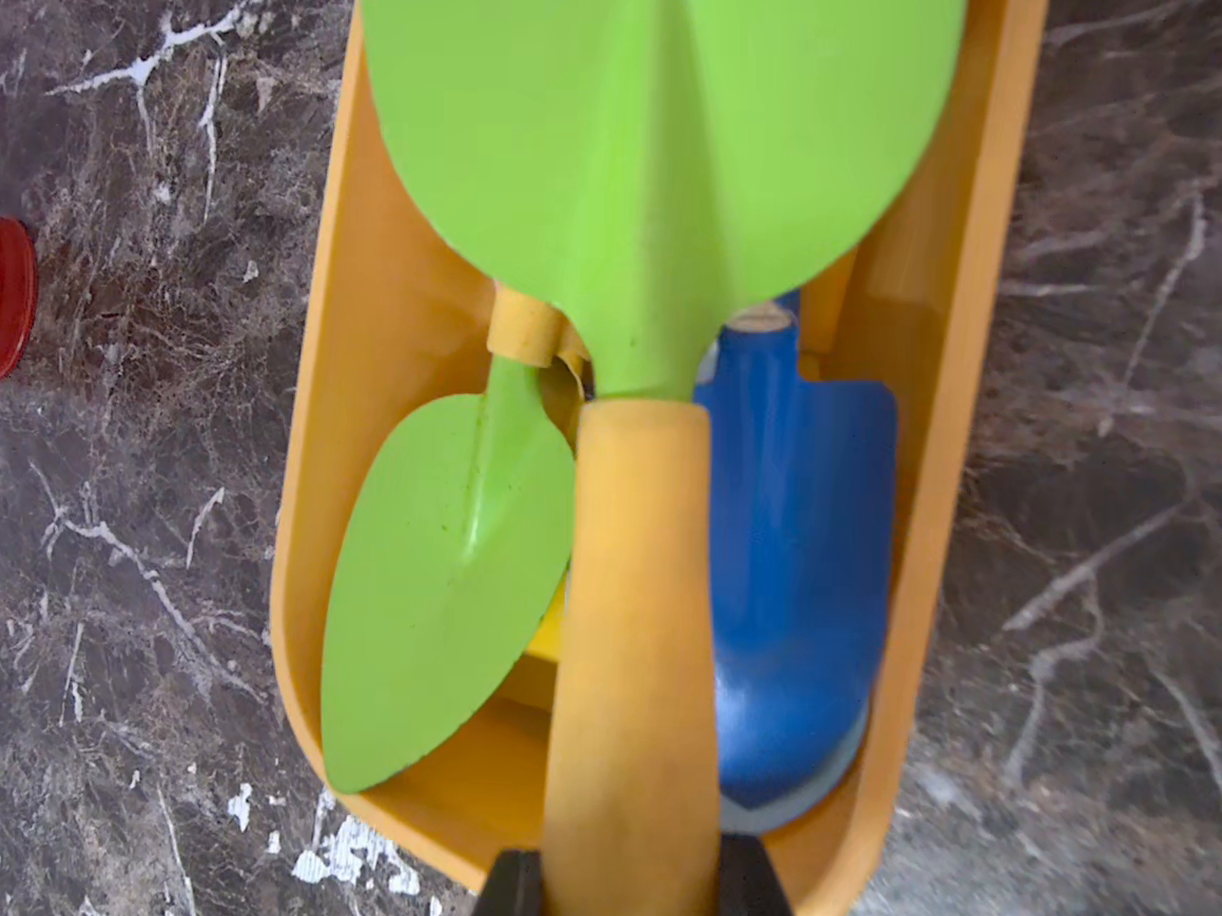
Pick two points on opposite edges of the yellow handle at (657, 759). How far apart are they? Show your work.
Physical span ≈ 1.8 cm
Edge pixels: (550, 757), (717, 761)
Apparent span = √((717 - 550)² + (761 - 757)²) = 167 px
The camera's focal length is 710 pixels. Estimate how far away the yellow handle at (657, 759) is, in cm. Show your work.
Depth = focal length · physical span / apparent span = 710 · 1.8 / 167 = 7.7 cm
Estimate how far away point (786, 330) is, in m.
0.163
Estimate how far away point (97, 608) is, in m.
0.363
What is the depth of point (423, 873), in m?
0.254
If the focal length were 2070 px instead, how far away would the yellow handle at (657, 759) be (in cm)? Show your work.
Depth = focal length · physical span / apparent span = 2070 · 1.8 / 167 = 22.3 cm
